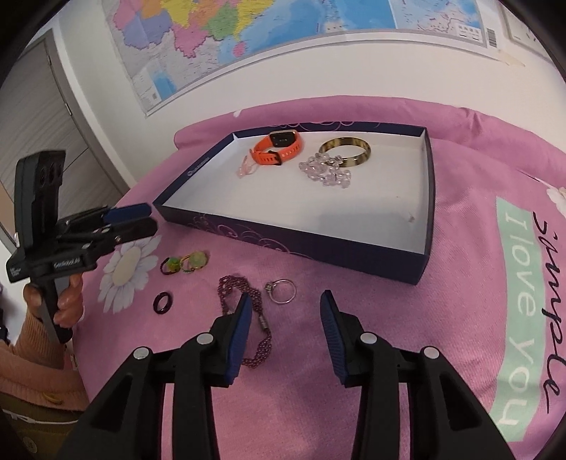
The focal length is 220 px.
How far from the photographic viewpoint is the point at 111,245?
13.4cm

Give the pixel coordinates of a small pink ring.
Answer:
(245,170)

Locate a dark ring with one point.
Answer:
(163,302)

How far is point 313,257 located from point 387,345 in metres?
0.09

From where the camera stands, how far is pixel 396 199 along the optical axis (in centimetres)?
16.8

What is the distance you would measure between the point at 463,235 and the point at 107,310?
36.7 centimetres

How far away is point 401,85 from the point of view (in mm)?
218

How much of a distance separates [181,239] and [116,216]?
3.39 inches

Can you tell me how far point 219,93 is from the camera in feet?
1.26

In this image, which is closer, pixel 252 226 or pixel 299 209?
pixel 252 226

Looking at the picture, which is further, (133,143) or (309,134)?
(133,143)

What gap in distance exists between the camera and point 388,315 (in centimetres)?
11.4

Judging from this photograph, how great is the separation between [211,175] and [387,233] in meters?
0.26

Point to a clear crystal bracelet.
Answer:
[325, 172]

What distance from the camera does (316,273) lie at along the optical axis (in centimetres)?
14.8

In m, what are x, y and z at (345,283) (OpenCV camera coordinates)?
(0.040, 0.026, 0.137)

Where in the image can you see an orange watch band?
(279,147)

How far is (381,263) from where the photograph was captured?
0.12 meters

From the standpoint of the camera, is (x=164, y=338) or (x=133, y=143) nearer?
(x=164, y=338)

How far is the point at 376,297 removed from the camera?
4.87 inches

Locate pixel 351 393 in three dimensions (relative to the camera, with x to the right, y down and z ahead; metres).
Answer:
(0.036, 0.079, 0.092)

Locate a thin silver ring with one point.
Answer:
[281, 291]

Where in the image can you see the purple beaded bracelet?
[255,298]
